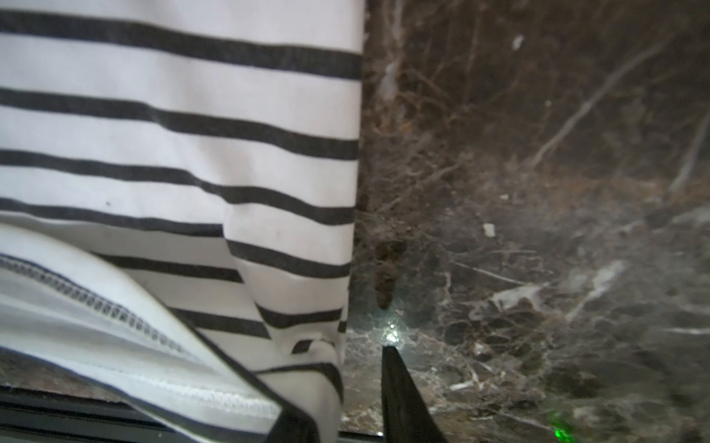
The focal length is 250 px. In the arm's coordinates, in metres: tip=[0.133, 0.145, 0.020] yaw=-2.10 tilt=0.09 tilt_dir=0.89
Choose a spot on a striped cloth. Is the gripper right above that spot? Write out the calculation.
Striped cloth: pixel (181, 111)
Going straight down, the gripper lands at: (358, 329)
Error right in the image ≈ -0.048 m
Error up in the image ≈ 0.082 m
Image right, in the arm's axes = (cos(yaw), sin(yaw)) = (cos(-2.10), sin(-2.10)) = (-0.505, -0.863)
Image up, in the arm's axes = (-sin(yaw), cos(yaw)) = (0.863, -0.505)
Move = error right × image right + error up × image up = -0.048 × (-0.505, -0.863) + 0.082 × (0.863, -0.505) = (0.095, 0.000) m
Target = tip + move = (0.133, 0.145) + (0.095, 0.000) = (0.228, 0.145) m
Distance to move = √(0.095² + 0.000²) = 0.095 m
Lined up (within 0.02 m)? 0.095 ≥ 0.02, so no
